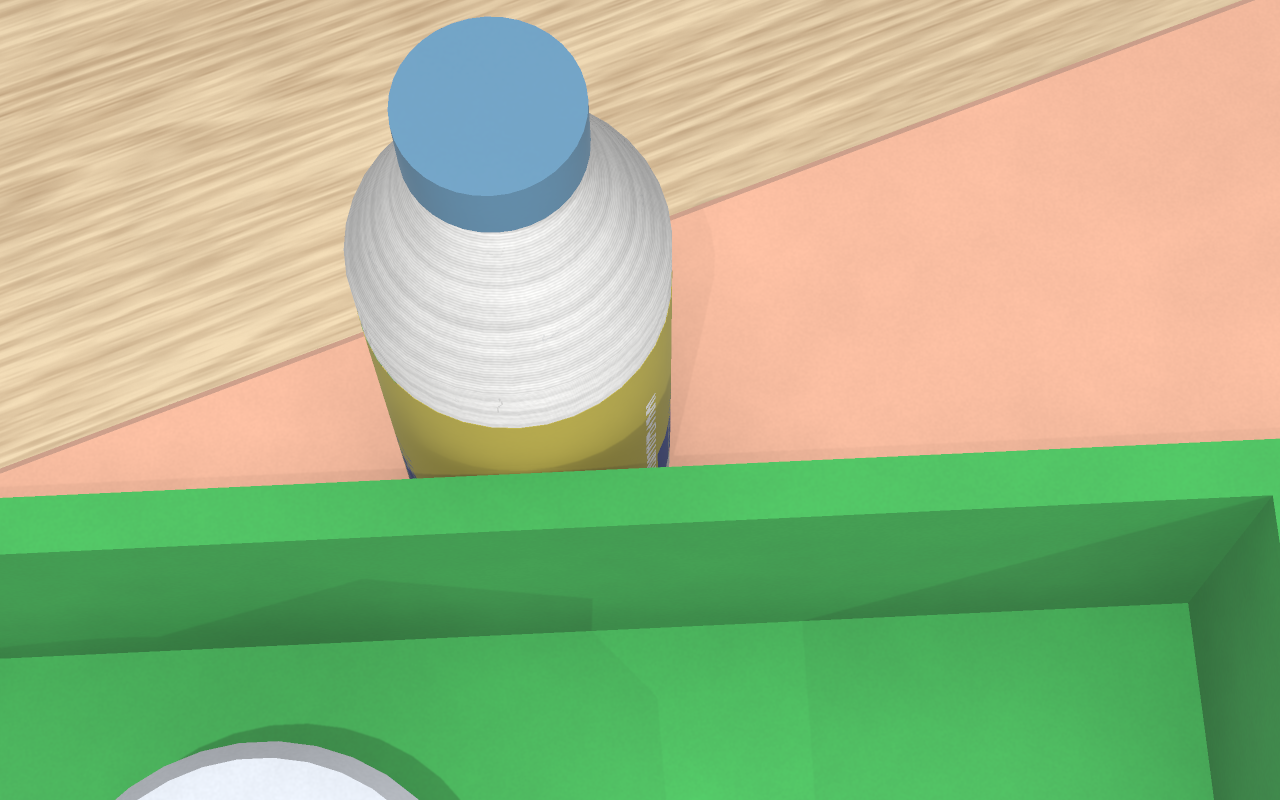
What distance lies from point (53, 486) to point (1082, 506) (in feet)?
0.721

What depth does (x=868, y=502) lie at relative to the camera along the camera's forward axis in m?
0.421

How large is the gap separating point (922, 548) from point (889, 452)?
0.064m

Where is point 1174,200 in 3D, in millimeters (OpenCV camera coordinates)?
(119, -44, 524)

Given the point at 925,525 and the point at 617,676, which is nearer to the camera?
the point at 925,525

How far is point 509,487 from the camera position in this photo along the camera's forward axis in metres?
0.423

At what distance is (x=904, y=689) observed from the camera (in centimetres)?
48.3

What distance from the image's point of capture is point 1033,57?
53.84 inches

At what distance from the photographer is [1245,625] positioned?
444 millimetres

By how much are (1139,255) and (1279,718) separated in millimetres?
131

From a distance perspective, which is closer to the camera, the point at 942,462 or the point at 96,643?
the point at 942,462

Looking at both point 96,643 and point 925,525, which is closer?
point 925,525

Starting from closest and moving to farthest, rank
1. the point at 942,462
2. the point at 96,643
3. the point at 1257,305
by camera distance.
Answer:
1. the point at 942,462
2. the point at 96,643
3. the point at 1257,305

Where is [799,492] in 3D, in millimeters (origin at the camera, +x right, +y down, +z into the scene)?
(29, 17, 422)

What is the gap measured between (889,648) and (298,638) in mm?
121

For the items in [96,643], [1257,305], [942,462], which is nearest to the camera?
[942,462]

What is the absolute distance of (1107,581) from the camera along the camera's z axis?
0.470 m

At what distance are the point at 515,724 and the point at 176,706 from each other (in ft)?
0.229

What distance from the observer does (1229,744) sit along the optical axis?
0.460 m

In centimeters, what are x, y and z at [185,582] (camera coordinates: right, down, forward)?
(-8.5, 3.4, 44.1)

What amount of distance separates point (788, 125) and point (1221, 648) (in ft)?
3.002

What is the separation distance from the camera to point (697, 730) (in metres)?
0.480

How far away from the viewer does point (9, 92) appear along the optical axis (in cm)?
136.5
